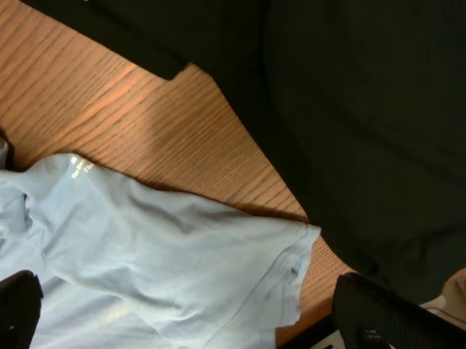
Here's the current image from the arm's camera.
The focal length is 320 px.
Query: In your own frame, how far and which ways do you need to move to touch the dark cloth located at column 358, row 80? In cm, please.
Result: right 16, up 3, forward 24
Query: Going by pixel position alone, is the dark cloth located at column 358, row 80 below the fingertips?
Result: no
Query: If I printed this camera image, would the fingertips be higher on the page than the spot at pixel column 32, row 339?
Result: yes
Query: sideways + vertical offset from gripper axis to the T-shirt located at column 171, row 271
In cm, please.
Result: left 2, down 18
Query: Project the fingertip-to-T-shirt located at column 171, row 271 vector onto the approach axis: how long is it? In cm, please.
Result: 20
